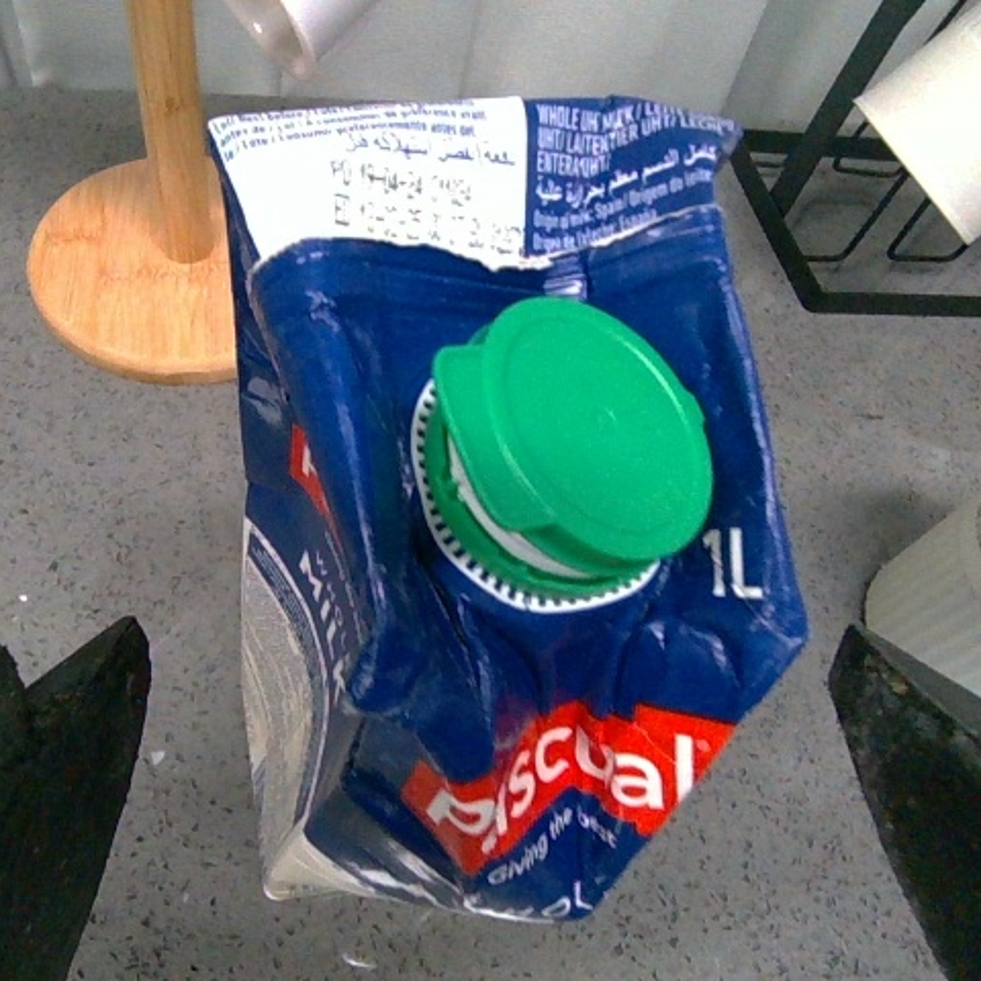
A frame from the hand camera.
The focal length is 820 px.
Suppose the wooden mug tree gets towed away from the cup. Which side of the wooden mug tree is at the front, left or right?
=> left
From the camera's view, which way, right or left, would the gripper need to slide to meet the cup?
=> right
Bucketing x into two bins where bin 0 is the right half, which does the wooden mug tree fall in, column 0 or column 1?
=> column 1
